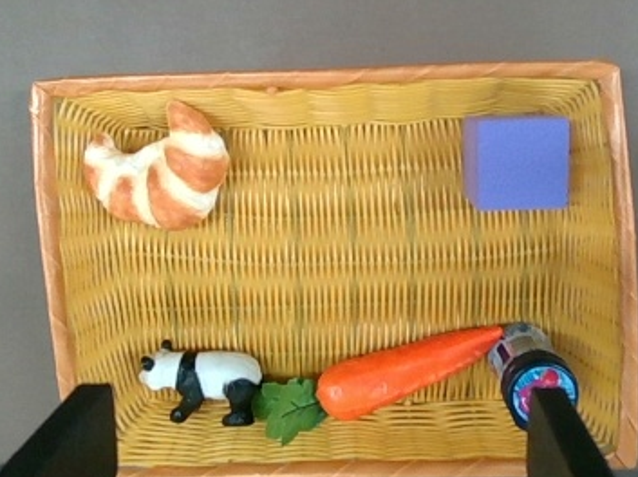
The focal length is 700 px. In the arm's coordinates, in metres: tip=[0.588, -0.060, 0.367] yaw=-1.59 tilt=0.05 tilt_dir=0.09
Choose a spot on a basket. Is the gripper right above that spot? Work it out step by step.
Basket: at (342, 246)
Where the gripper would land: (355, 229)
Offset right in the image ≈ -0.011 m
Offset up in the image ≈ -0.013 m
Image right, in the arm's axes = (cos(yaw), sin(yaw)) = (cos(-1.59), sin(-1.59)) = (-0.019, -1.000)
Image up, in the arm's axes = (-sin(yaw), cos(yaw)) = (1.000, -0.019)
Move = offset right * image right + offset up * image up = -0.011 * (-0.019, -1.000) + (-0.013) * (1.000, -0.019) = (-0.013, 0.011) m
Goal = tip + move = (0.588, -0.060) + (-0.013, 0.011) = (0.575, -0.049) m
Length of the move = sqrt((-0.013)^2 + 0.011^2) = 0.017 m
Lined up (within 0.02 m)? 0.017 < 0.02, so yes
